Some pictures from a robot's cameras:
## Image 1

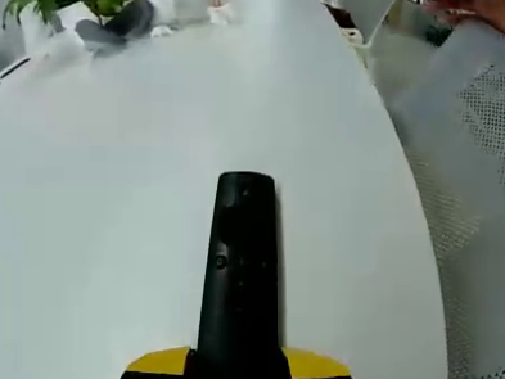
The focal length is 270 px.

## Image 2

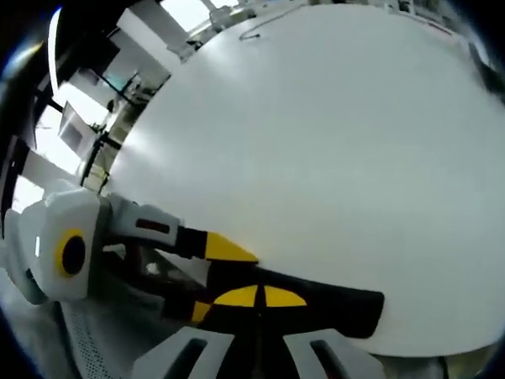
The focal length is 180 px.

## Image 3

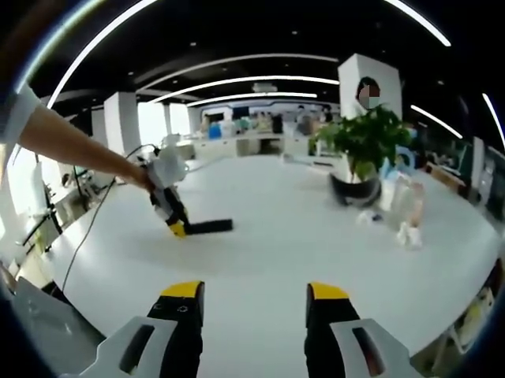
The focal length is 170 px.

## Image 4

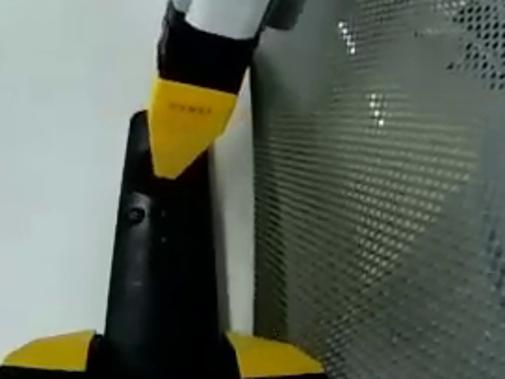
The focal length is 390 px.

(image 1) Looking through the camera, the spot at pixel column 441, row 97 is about 0.200 m away.
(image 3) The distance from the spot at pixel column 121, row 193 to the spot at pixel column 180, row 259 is 0.700 m.
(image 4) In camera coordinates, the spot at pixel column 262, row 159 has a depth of 0.212 m.
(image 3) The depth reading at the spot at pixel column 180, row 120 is 4.508 m.
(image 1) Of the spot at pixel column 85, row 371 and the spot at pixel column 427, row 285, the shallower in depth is the spot at pixel column 85, row 371.
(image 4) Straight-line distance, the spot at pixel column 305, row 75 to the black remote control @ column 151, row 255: 0.132 m.
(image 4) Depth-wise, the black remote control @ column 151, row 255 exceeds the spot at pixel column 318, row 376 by 0.034 m.
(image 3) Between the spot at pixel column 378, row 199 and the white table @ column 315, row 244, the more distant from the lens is the spot at pixel column 378, row 199.
